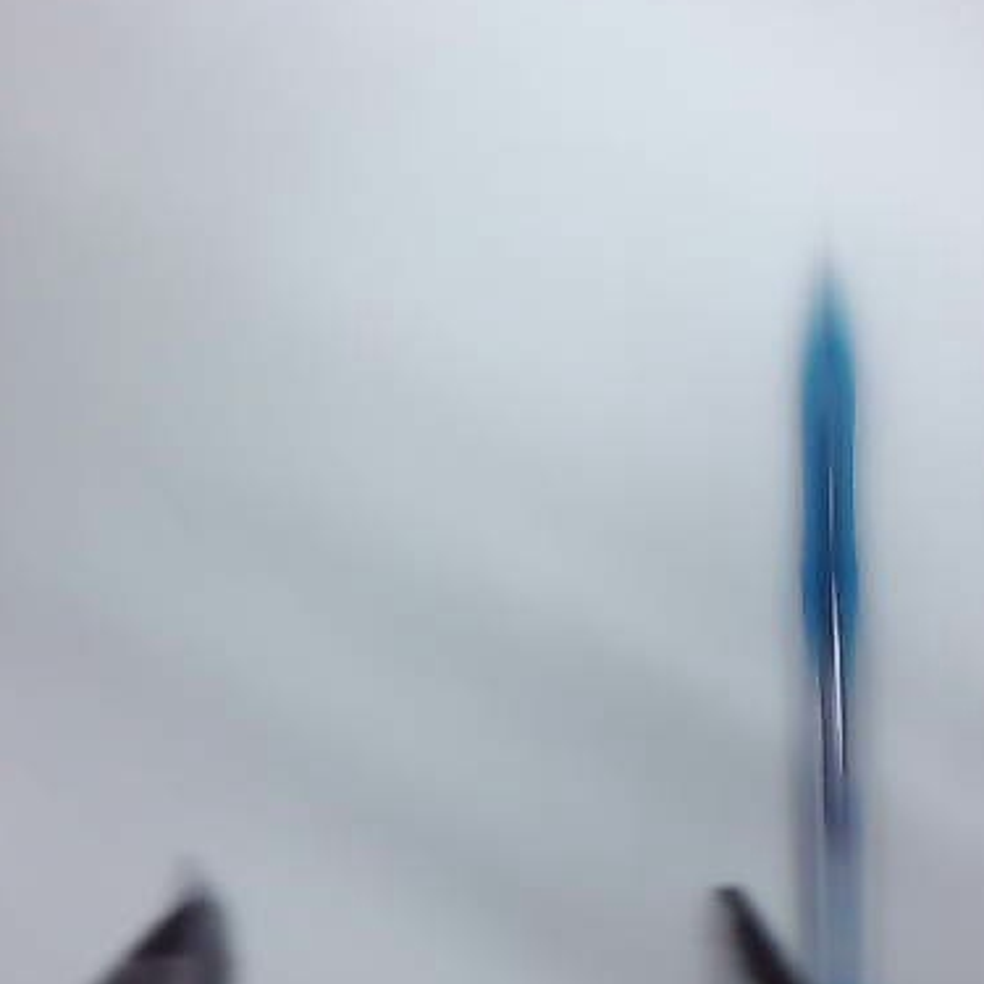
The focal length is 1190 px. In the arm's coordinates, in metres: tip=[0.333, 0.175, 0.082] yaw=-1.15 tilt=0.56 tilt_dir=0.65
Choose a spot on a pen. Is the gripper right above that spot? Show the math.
Pen: at (830, 659)
Spot straight below the gripper: (636, 637)
Gap right in the image ≈ 0.036 m
Gap up in the image ≈ -0.003 m
Image right, in the arm's axes = (cos(yaw), sin(yaw)) = (cos(-1.15), sin(-1.15)) = (0.408, -0.913)
Image up, in the arm's axes = (-sin(yaw), cos(yaw)) = (0.913, 0.408)
Move = gap right * image right + gap up * image up = 0.036 * (0.408, -0.913) + (-0.003) * (0.913, 0.408) = (0.012, -0.034) m
New position = tip + move = (0.333, 0.175) + (0.012, -0.034) = (0.345, 0.141) m
Length of the move = sqrt(0.012^2 + (-0.034)^2) = 0.036 m
Lined up (within 0.02 m)? 0.036 >= 0.02, so no
